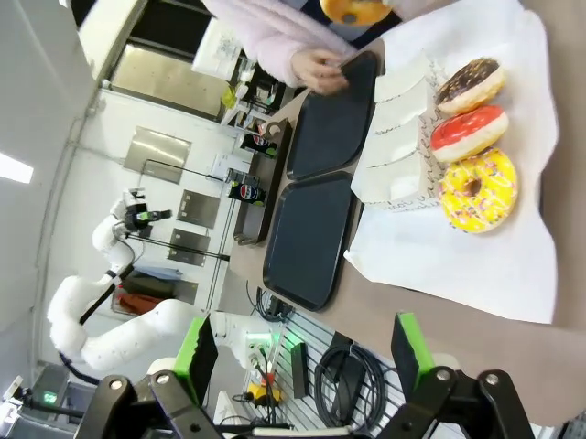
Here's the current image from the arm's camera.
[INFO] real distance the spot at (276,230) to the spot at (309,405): 46.8 cm
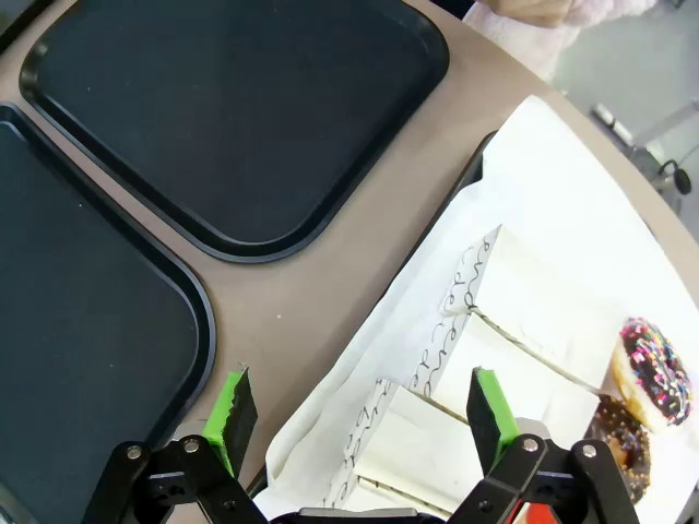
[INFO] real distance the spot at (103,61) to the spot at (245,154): 17.0 cm
